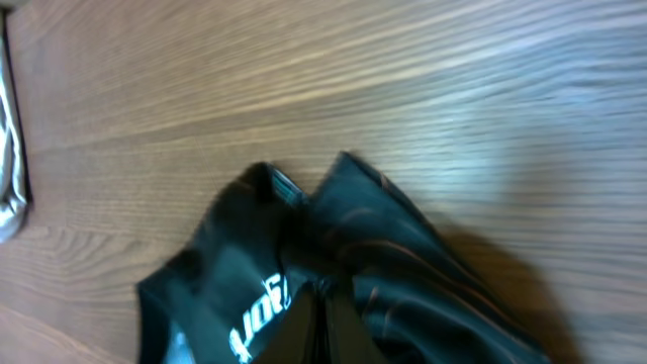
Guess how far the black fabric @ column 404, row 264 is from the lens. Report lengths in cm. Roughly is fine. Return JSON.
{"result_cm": 15}
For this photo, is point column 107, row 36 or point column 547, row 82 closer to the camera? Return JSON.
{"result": "point column 547, row 82"}
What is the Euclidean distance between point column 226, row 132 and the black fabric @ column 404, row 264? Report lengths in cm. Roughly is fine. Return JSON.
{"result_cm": 14}
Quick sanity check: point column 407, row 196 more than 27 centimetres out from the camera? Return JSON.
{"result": false}
